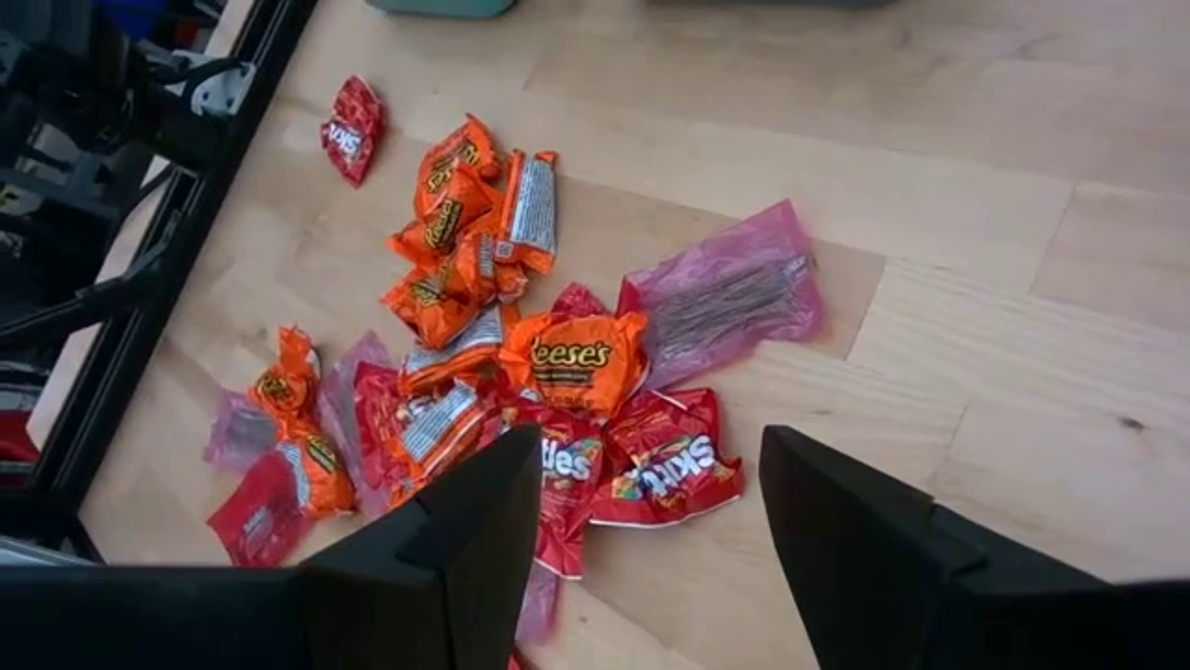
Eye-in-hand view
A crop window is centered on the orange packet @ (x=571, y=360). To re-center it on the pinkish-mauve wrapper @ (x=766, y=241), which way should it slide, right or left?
Right.

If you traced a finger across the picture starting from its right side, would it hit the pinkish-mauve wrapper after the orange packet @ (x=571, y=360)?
No.

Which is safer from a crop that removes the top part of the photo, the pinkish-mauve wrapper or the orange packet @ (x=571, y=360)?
The orange packet.

